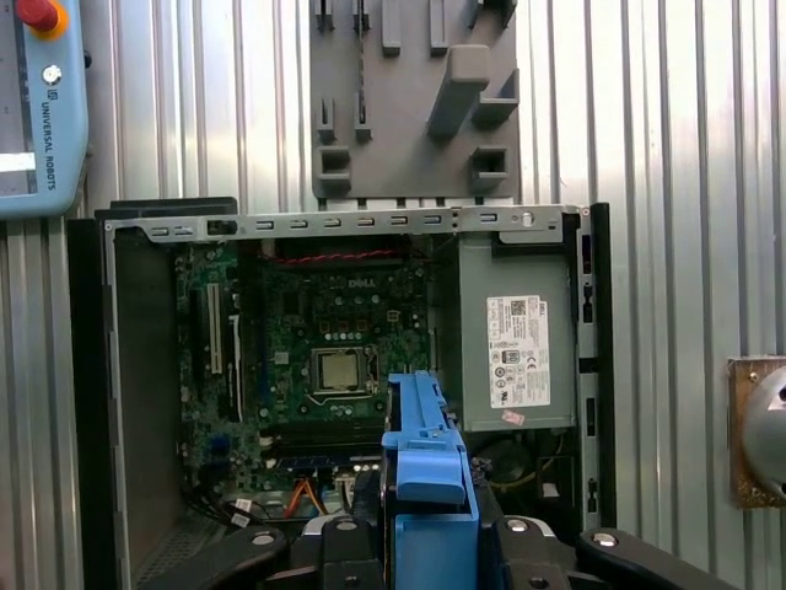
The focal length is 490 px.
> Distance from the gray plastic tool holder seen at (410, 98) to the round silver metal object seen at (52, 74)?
32.9 cm
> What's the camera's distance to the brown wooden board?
50.0 cm
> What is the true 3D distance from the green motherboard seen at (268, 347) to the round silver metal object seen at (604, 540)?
40.3 cm
